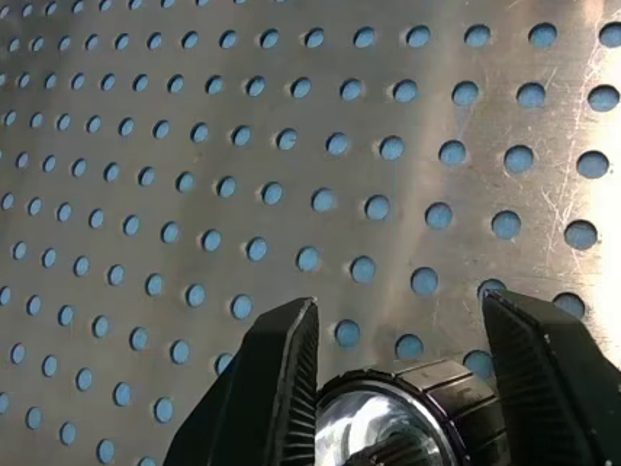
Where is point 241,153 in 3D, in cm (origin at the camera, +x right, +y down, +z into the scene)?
(-2.2, -2.5, 18.3)

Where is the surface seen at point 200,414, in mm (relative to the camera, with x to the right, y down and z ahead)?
(-14, 23, 74)

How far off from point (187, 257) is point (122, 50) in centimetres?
9.7

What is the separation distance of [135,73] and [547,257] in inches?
6.44

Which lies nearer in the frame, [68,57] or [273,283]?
[273,283]

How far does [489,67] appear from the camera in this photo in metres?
0.149

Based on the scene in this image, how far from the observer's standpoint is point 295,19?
0.613 feet

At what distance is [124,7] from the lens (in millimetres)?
231

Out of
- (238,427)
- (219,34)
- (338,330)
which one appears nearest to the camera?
(238,427)

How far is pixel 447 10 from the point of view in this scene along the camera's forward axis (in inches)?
6.29

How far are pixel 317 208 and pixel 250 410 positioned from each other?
0.097 m

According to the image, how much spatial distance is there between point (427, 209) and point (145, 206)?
0.327ft

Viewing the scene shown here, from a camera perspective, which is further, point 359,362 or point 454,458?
point 359,362

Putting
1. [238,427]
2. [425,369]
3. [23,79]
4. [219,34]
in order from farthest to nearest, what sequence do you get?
[23,79] → [219,34] → [425,369] → [238,427]

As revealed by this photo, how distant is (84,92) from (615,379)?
0.715 feet

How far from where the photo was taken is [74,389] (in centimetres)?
19.2

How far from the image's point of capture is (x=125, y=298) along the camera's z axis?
0.626 ft

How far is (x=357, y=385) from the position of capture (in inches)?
4.22

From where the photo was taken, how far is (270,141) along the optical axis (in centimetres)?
17.9

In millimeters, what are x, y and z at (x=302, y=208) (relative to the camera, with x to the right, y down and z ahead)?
(-2, -7, 166)

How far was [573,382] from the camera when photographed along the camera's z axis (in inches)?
2.70

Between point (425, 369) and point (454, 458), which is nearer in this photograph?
point (454, 458)

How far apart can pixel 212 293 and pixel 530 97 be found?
0.347 ft
